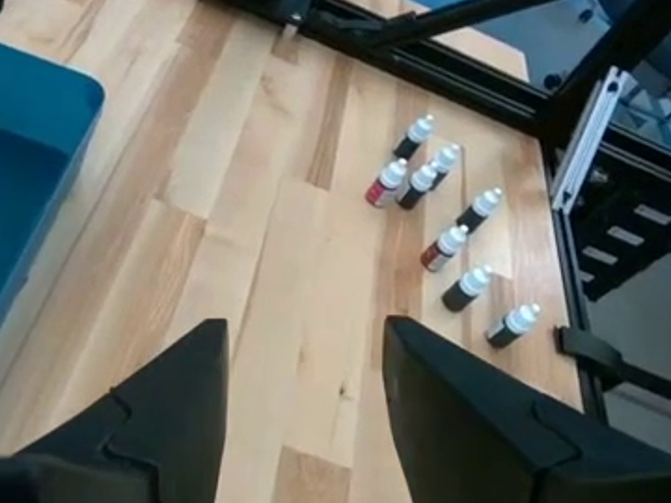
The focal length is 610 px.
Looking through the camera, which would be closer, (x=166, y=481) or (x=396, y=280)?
(x=166, y=481)

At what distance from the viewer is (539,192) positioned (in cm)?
65.0

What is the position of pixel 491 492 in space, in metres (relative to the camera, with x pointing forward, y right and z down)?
(0.070, 0.017, 0.027)

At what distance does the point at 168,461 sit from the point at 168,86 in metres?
0.491

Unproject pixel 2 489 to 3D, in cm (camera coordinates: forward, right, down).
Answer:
(3.2, -1.9, 1.4)

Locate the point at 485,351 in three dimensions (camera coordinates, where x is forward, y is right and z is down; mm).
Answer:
(485, 113, 77)

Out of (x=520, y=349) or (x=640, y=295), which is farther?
(x=640, y=295)

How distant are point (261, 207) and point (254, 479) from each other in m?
0.208

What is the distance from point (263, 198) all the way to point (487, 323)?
205 millimetres

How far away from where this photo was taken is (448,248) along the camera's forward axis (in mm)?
495

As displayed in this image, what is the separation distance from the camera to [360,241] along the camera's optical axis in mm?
497

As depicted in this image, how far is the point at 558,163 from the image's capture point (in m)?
0.686

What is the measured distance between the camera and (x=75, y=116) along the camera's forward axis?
0.398 metres

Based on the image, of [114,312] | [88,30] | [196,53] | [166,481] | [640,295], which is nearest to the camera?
[166,481]

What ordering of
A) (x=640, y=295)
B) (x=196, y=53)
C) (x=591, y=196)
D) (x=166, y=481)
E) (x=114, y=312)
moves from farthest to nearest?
(x=640, y=295)
(x=591, y=196)
(x=196, y=53)
(x=114, y=312)
(x=166, y=481)

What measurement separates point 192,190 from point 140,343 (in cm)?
13.7

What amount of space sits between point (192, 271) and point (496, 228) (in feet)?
0.998

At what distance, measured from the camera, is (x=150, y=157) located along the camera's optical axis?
0.452 metres

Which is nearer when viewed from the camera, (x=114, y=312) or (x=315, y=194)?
(x=114, y=312)

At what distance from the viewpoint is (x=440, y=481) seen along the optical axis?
8.3cm

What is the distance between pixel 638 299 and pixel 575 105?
169.8 centimetres

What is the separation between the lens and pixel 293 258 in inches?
17.93

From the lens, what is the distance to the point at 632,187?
0.745 metres
